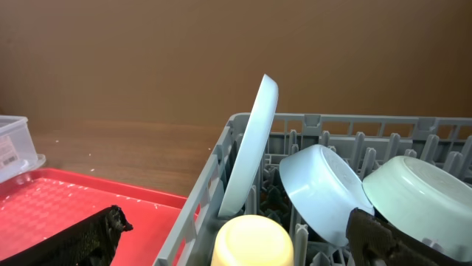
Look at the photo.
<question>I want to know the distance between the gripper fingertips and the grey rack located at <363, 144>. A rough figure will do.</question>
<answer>about 396 millimeters</answer>
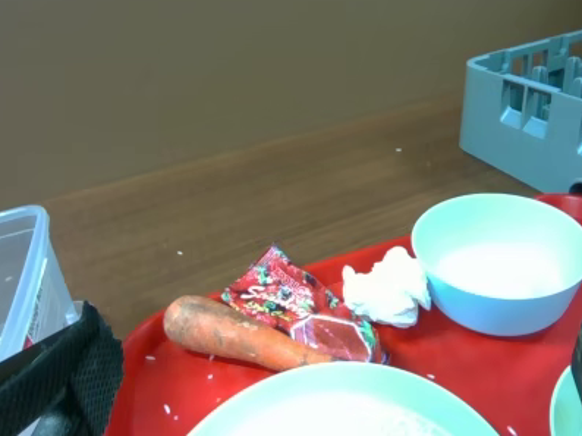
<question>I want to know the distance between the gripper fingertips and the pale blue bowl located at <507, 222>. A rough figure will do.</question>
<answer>about 306 millimeters</answer>
